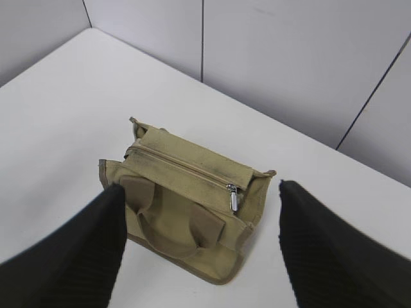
Operator: How far to the left or right of where the gripper is pointing is the bag near [168, 168] (m)? A rough figure will do. Tell me briefly.
Robot: Roughly 0.05 m to the left for the bag near [168, 168].
Operator: Project the fingertip-to-bag near [168, 168] vector onto the approach axis: how long is it (m)? A rough figure will do. Tell me briefly.
Robot: 0.30 m ahead.
